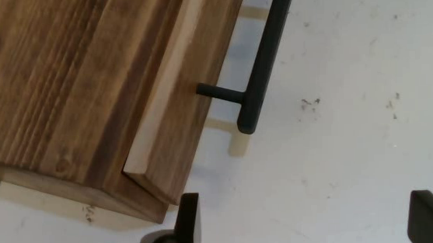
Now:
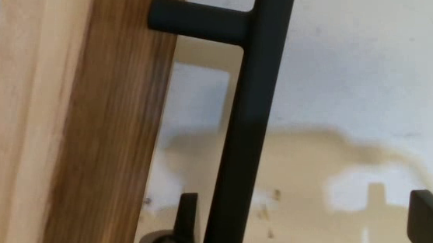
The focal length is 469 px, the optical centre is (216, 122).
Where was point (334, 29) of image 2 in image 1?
[424, 14]
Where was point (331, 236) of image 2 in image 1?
[429, 116]
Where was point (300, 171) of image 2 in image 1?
[409, 83]
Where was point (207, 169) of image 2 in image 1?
[353, 82]
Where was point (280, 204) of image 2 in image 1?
[398, 100]
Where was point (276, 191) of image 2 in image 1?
[395, 93]
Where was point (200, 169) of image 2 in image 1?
[349, 82]
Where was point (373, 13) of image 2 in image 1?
out of view
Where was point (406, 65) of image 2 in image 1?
out of view
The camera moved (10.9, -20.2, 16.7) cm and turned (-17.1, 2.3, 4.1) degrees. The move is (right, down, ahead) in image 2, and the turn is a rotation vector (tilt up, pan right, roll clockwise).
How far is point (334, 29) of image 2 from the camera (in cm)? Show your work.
Same point in image 1: (424, 14)
Lens distortion: small
With the camera's turn undone = (424, 14) rotated by (17.1, -2.3, -4.1) degrees = (413, -162)
Disparity in y = -162 - 29 = -191 px
Pixels from centre = -162 - 122 = -284 px
Depth = (focal length × move down - pixels from centre × move ahead) / disparity = (469 × (-20.2) - (-284) × 16.7) / (-191) = (-9473.8 - (-4742.8)) / (-191) = -4731 / (-191) = 24.8 cm
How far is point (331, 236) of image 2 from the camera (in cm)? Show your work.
Same point in image 1: (429, 116)
Lens distortion: small
With the camera's turn undone = (429, 116) rotated by (17.1, -2.3, -4.1) degrees = (411, -43)
Disparity in y = -43 - 236 = -279 px
Pixels from centre = -43 - 122 = -165 px
Depth = (focal length × move down - pixels from centre × move ahead) / disparity = (469 × (-20.2) - (-165) × 16.7) / (-279) = (-9473.8 - (-2755.5)) / (-279) = -6718.3 / (-279) = 24.1 cm
